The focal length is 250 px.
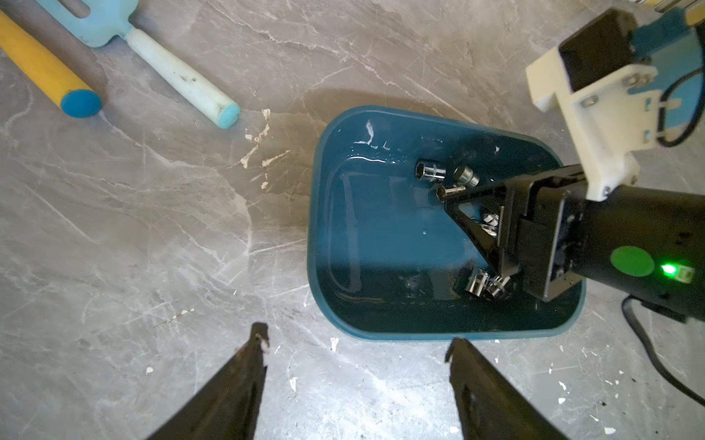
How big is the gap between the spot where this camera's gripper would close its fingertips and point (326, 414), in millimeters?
156

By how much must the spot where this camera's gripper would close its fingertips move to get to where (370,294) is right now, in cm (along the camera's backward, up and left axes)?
(-13.3, -1.9, -1.5)

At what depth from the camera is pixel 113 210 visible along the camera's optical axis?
0.640 ft

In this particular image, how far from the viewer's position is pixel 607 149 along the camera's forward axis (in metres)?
0.131

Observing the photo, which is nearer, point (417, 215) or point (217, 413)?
point (217, 413)

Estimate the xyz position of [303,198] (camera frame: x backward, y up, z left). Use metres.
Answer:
(-0.233, 0.014, 0.048)

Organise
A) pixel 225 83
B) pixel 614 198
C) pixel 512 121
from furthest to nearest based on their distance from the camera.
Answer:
pixel 512 121, pixel 225 83, pixel 614 198

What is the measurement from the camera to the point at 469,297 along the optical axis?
0.831 ft

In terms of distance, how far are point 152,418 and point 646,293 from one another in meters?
0.306

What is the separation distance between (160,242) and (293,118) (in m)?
0.154

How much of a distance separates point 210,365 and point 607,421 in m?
0.413

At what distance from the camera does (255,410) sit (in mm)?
91

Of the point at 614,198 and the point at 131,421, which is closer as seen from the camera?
the point at 614,198

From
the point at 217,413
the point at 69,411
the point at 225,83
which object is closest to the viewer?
the point at 217,413

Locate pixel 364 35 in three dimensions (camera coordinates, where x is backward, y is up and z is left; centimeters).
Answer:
(-28.5, 19.4, -1.3)

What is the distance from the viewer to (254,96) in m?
0.240

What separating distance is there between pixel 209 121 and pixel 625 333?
51.6cm

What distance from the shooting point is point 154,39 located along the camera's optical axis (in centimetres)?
22.6

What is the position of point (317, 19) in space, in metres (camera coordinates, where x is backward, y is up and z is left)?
(-0.273, 0.202, 0.041)

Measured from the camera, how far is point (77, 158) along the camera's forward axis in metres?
0.195

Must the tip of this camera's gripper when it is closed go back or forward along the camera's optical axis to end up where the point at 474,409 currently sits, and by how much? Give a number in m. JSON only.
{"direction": "back", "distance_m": 0.022}

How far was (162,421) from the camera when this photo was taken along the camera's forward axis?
18.0 centimetres

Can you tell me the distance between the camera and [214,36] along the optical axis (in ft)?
0.789

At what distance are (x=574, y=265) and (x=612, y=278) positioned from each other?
0.016m

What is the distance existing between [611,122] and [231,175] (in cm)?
26.3

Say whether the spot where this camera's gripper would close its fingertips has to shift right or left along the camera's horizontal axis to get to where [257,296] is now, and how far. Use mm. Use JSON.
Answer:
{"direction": "left", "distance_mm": 81}

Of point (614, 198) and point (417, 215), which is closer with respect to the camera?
point (614, 198)
